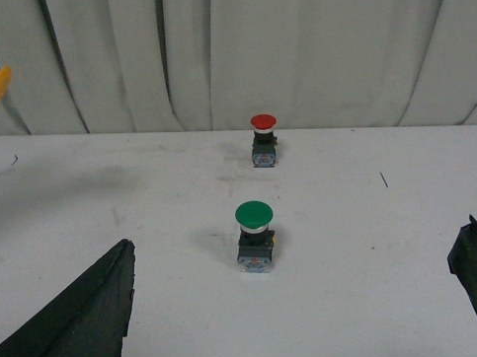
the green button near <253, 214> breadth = 3.5 centimeters
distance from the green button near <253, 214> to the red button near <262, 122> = 20.9 centimeters
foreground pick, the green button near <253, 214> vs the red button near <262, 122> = the green button
